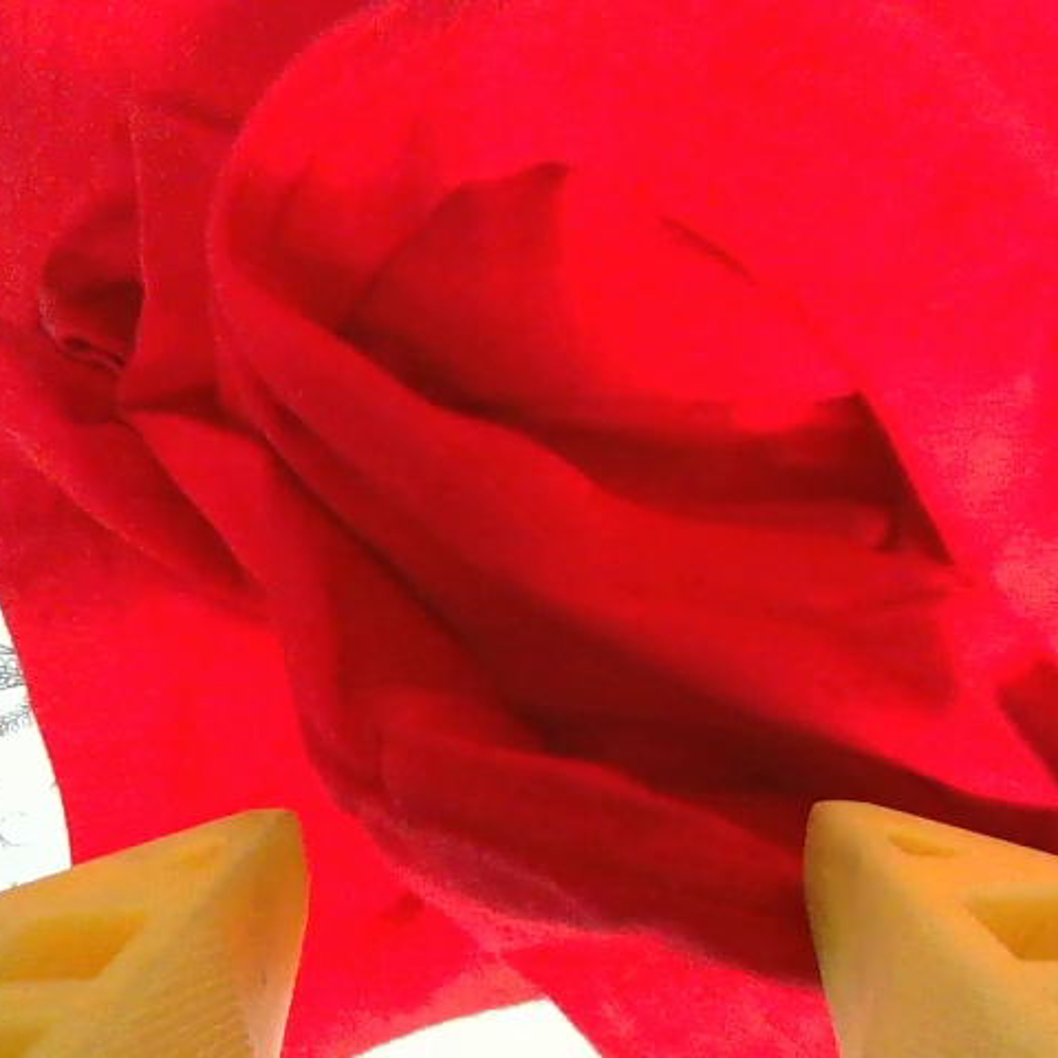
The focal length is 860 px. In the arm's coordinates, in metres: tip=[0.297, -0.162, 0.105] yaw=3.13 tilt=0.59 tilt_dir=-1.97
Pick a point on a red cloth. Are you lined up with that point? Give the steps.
Red cloth: at (851, 512)
Spot straight below the gripper: (526, 814)
Gap right in the image ≈ 0.070 m
Gap up in the image ≈ 0.043 m
Image right, in the arm's axes = (cos(yaw), sin(yaw)) = (cos(3.13), sin(3.13)) = (-1.000, 0.012)
Image up, in the arm's axes = (-sin(yaw), cos(yaw)) = (-0.012, -1.000)
Move = gap right * image right + gap up * image up = 0.070 * (-1.000, 0.012) + 0.043 * (-0.012, -1.000) = (-0.071, -0.042) m
Goal = tip + move = (0.297, -0.162) + (-0.071, -0.042) = (0.226, -0.204) m
Distance to move = sqrt((-0.071)^2 + (-0.042)^2) = 0.082 m
Lined up (within 0.02 m)? 0.082 >= 0.02, so no
